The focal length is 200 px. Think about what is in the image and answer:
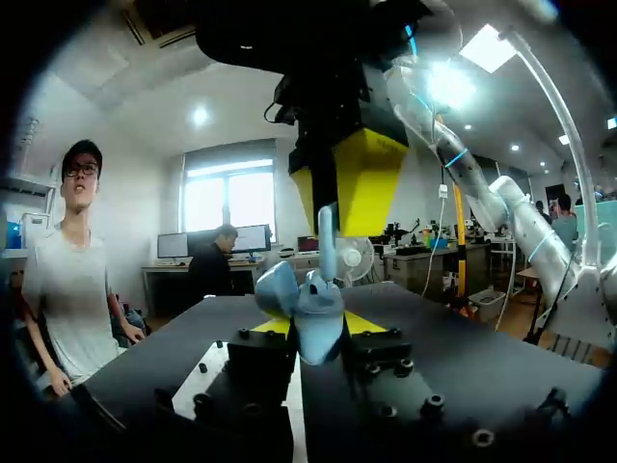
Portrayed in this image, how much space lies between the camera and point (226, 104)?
1874 millimetres

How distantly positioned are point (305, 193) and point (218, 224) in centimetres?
309.7

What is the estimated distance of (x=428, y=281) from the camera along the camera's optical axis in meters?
1.527

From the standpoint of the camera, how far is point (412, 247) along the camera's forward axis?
1.738 meters

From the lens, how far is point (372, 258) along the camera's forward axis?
1.235 metres

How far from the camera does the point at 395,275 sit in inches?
65.69

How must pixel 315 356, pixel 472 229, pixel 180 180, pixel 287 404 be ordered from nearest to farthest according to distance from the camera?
pixel 315 356 < pixel 287 404 < pixel 472 229 < pixel 180 180

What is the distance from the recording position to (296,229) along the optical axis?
9.188ft

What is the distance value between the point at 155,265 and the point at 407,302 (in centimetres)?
287.9

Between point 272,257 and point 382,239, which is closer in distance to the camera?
point 382,239

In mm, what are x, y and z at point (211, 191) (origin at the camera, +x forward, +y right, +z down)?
(2814, -1654, -693)

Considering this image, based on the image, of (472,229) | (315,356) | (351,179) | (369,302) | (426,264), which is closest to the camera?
(351,179)

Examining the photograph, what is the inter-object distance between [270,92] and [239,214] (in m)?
1.769

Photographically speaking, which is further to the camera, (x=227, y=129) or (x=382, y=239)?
(x=227, y=129)

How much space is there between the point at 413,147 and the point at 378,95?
355.1 centimetres

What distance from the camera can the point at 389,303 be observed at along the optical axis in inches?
19.01

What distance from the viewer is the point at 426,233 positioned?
1656 millimetres

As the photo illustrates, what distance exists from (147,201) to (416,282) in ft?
11.348

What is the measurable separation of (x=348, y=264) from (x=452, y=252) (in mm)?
1119

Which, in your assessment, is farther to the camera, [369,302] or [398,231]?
[398,231]

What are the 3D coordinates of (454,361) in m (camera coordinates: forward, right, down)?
(0.190, 0.187, 0.171)

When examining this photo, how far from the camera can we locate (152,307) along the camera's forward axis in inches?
77.63

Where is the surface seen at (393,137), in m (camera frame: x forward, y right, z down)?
(0.062, 0.027, -0.035)
